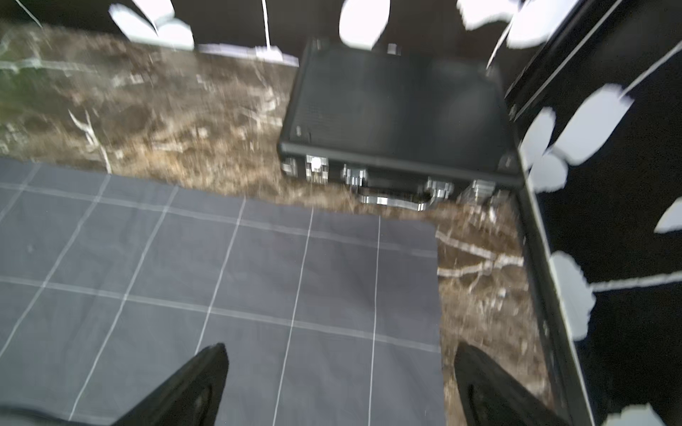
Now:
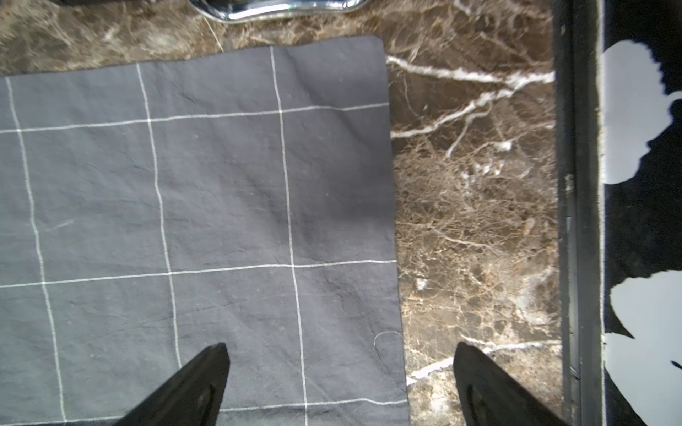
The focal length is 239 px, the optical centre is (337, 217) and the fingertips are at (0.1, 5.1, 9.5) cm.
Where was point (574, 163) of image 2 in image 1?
[545, 315]
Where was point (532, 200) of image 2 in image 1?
[523, 330]
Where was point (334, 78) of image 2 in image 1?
[408, 236]
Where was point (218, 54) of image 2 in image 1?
[350, 213]
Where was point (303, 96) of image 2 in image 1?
[391, 240]
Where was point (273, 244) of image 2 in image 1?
[362, 319]
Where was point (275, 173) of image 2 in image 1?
[370, 276]
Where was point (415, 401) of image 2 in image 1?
out of view
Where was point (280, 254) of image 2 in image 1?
[365, 326]
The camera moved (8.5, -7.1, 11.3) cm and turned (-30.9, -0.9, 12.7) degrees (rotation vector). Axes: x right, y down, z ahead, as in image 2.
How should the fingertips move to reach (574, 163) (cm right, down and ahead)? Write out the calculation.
Same point in image 1: (545, 315)
Lens distortion: small, but non-square pixels can throw off triangulation
Depth by eye ≈ 17.2 cm
Right of the camera ≈ 17.1 cm
Down from the camera ≈ -3.7 cm
Offset = (right, down, depth) - fingertips = (17.1, -3.7, 17.2) - (0.1, 5.1, 9.5) = (17.0, -8.8, 7.7) cm
Would closing now pinch that exact spot? no
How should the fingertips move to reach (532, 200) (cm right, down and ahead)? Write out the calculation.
Same point in image 1: (523, 330)
Lens distortion: small, but non-square pixels can throw off triangulation
Depth by eye ≈ 16.9 cm
Right of the camera = (x - centre x) × depth / focal length = (532 - 337) × 16.9 / 239 = 13.8 cm
Down from the camera = (y - centre y) × depth / focal length = (200 - 217) × 16.9 / 239 = -1.2 cm
Offset = (right, down, depth) - fingertips = (13.8, -1.2, 16.9) - (0.1, 5.1, 9.5) = (13.7, -6.3, 7.4) cm
Would closing now pinch that exact spot? no
